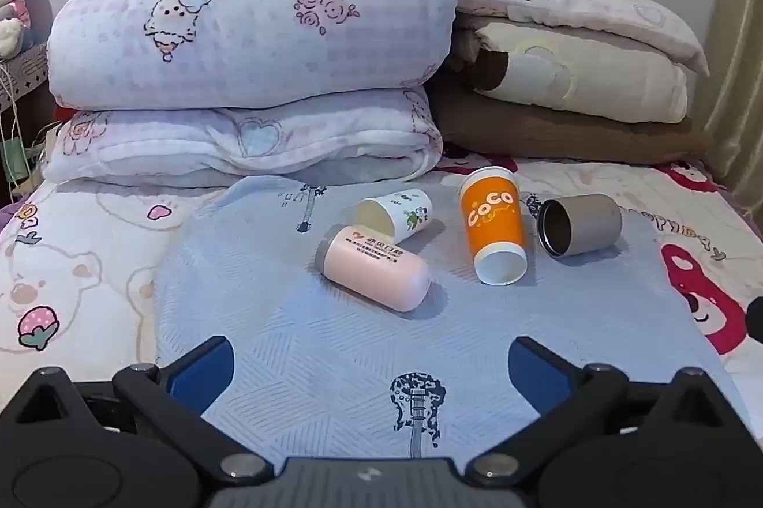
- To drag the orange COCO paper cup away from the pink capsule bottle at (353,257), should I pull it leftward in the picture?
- no
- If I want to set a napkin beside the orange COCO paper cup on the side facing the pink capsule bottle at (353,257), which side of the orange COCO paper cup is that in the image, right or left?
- left
